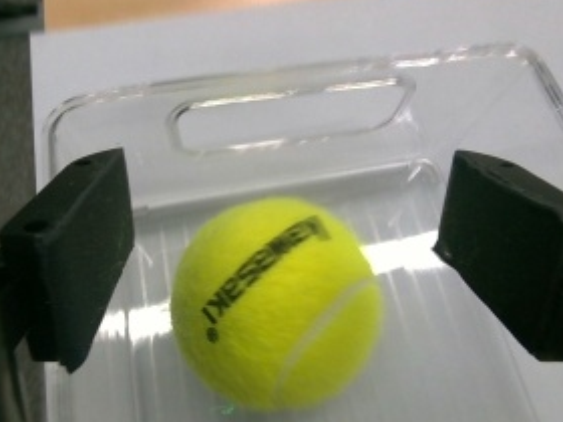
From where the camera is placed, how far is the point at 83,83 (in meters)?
0.219

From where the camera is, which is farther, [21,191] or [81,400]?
[21,191]

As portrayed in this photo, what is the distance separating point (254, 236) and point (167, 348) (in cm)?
6.7

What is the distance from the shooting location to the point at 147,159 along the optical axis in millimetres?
172

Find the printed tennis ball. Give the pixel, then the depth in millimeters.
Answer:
(276,304), 124 millimeters

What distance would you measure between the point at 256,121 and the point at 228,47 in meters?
0.055

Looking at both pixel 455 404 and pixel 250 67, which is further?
pixel 250 67

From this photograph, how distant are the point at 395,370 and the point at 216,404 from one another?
70 mm

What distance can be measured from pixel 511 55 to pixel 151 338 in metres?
0.165

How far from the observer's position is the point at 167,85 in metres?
0.139

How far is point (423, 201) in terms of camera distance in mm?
205

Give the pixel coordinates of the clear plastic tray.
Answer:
(477,65)

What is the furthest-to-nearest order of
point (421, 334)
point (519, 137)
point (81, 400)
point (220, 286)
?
point (519, 137)
point (421, 334)
point (81, 400)
point (220, 286)

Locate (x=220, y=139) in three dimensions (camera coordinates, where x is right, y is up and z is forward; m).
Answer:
(-0.029, 0.033, 0.203)

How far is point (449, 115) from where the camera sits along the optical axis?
0.737 ft

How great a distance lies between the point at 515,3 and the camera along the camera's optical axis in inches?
10.61

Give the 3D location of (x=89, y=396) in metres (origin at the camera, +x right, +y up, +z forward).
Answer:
(-0.071, -0.068, 0.155)

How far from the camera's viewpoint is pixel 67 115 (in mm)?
131

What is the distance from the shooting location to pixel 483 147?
0.222 m
